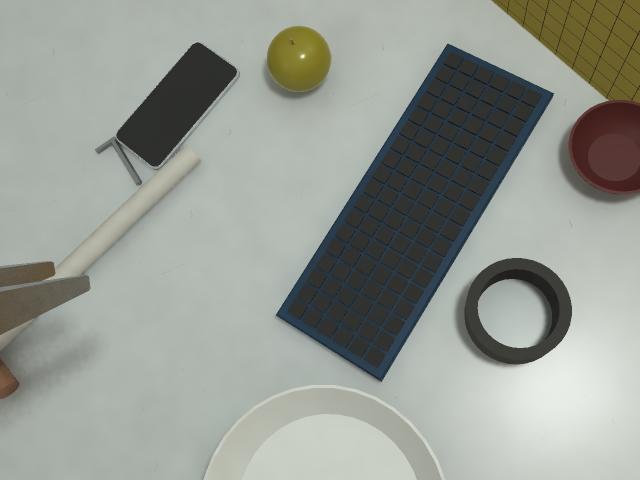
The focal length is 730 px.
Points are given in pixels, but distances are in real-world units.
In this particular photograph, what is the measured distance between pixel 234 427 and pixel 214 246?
8.08 inches

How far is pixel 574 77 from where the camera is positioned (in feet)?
2.605

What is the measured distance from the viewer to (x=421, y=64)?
82.7 centimetres

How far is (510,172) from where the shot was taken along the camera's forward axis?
77.9 centimetres

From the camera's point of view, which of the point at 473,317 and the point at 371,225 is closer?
the point at 473,317

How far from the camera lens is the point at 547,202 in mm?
764

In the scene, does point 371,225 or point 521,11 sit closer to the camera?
point 371,225

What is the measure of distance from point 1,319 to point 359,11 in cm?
56.4

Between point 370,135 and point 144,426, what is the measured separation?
400mm

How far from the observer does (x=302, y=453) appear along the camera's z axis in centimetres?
73.6

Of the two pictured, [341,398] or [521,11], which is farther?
[521,11]

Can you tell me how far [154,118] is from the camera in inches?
33.66

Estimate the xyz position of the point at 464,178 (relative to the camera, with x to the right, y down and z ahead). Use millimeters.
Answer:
(152, -65, 768)

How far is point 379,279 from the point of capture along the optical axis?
755 millimetres

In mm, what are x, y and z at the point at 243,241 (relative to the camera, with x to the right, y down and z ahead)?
(-85, 2, 807)

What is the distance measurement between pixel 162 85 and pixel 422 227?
1.164 ft

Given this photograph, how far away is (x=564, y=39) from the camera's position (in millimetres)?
1023
